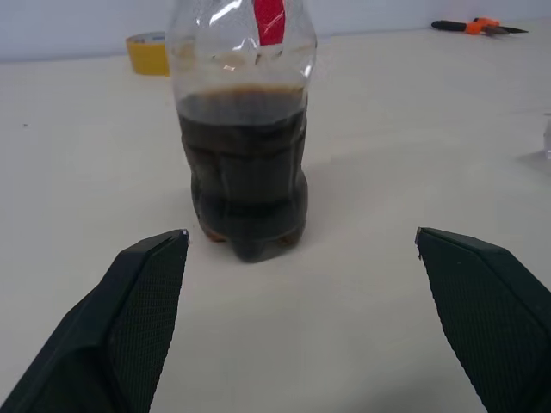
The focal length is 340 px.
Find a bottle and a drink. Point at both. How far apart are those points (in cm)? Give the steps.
Bottle: pixel (228, 95), depth ~ 13.2 cm
Drink: pixel (244, 132), depth ~ 13.7 cm
Offset in the image plane ~ 1.5 cm
Depth offset = 13.7 - 13.2 = 0.5 cm
Total distance = sqrt(offset in the image plane**2 + depth offset**2) = sqrt(1.5**2 + 0.5**2) = 1.6 cm
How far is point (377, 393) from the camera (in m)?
0.108
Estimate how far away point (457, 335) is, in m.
0.081
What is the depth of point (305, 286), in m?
0.158
